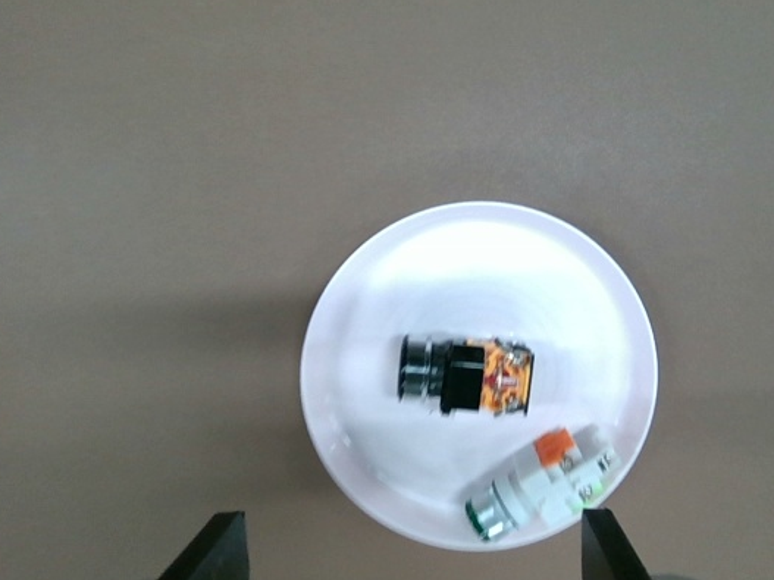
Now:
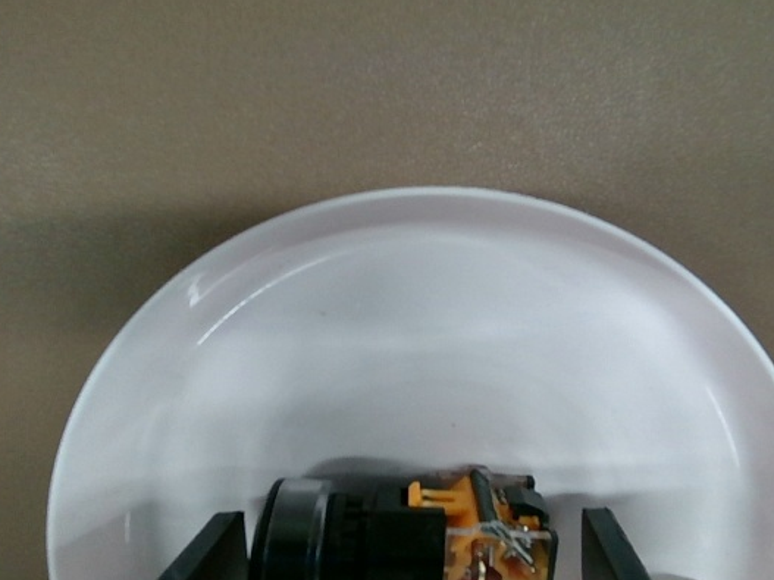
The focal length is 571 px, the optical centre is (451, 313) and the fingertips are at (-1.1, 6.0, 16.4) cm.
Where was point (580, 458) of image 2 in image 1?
[547, 335]
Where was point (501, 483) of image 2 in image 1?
[509, 341]
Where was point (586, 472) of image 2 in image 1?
[551, 341]
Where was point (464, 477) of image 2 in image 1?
[491, 340]
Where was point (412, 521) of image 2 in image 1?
[469, 349]
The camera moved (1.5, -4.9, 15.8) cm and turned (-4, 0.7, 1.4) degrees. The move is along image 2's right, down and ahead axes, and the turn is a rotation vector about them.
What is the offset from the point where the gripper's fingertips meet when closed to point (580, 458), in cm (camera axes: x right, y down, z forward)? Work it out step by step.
Match in image 1: (547, 335)
Lens distortion: small
Without the rotation = (547, 335) rotated by (4, -0.7, -1.4) degrees = (540, 293)
Parallax in y = 293 - 458 = -165 px
Pixels from centre = 293 - 313 = -20 px
Depth = (focal length · move down - pixels from centre · move ahead) / parallax = (571 · (-4.9) - (-20) · 15.8) / (-165) = (-2797.9 - (-316)) / (-165) = -2481.9 / (-165) = 15.0 cm
Right of the camera = (x - centre x) · depth / focal length = (580 - 451) · 15.0 / 571 = 3.4 cm
Down from the camera = (y - centre y) · depth / focal length = (458 - 313) · 15.0 / 571 = 3.8 cm
From the fingertips = (right, down, depth) - fingertips = (3.4, 3.8, 15.0) - (-1.1, 6.0, 16.4) = (4.5, -2.2, -1.4) cm
Is that point where the fingertips would close? no
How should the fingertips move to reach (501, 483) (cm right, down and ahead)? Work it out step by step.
Match in image 1: (509, 341)
Lens distortion: small
Without the rotation = (509, 341) rotated by (4, -0.7, -1.4) degrees = (502, 300)
Parallax in y = 300 - 483 = -183 px
Pixels from centre = 300 - 313 = -13 px
Depth = (focal length · move down - pixels from centre · move ahead) / parallax = (571 · (-4.9) - (-13) · 15.8) / (-183) = (-2797.9 - (-205.4)) / (-183) = -2592.5 / (-183) = 14.2 cm
Right of the camera = (x - centre x) · depth / focal length = (501 - 451) · 14.2 / 571 = 1.2 cm
Down from the camera = (y - centre y) · depth / focal length = (483 - 313) · 14.2 / 571 = 4.2 cm
From the fingertips = (right, down, depth) - fingertips = (1.2, 4.2, 14.2) - (-1.1, 6.0, 16.4) = (2.3, -1.8, -2.2) cm
Is that point where the fingertips would close? no
